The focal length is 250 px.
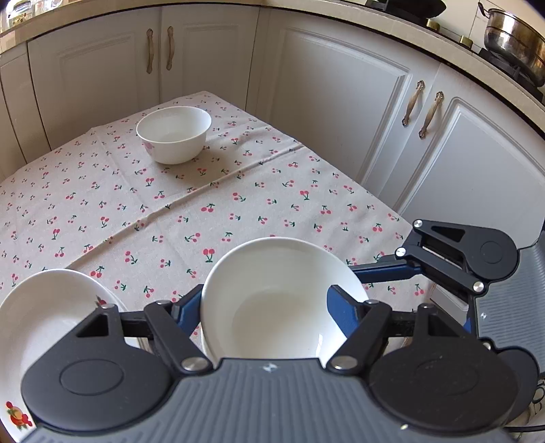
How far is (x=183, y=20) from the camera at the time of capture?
0.511 metres

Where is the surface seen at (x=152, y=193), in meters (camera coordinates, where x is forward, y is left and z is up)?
(0.299, 0.150, 0.046)

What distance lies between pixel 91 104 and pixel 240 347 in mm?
722

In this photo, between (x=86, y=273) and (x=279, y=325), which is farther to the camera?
(x=86, y=273)

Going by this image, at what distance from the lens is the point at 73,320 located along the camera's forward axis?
17.5 centimetres

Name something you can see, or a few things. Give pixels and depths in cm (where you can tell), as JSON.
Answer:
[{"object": "cherry-print tablecloth", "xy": [238, 204], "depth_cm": 30.4}, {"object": "white plate", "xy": [44, 324]}, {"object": "small deep white bowl", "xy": [174, 135], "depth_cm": 36.0}, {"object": "wide white bowl", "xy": [279, 307], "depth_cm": 15.7}]

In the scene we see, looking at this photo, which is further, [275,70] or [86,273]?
[275,70]

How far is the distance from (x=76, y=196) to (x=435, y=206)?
807 mm

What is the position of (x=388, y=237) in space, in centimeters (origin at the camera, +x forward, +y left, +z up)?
(30.2, -15.4, -1.1)

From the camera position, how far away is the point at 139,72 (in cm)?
55.2

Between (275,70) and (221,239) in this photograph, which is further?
(275,70)

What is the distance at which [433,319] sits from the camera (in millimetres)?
80

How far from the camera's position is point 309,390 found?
5.0 centimetres

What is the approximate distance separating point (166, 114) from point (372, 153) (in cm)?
58.8

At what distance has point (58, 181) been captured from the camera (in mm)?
285

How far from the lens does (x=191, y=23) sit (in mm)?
537

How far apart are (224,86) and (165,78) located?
24.9 cm

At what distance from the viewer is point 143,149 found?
0.351m
